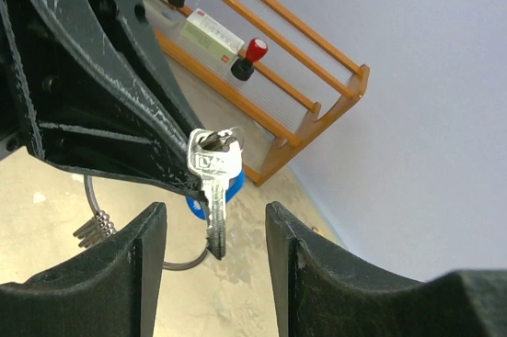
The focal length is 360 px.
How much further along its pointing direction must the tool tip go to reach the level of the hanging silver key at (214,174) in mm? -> 13 mm
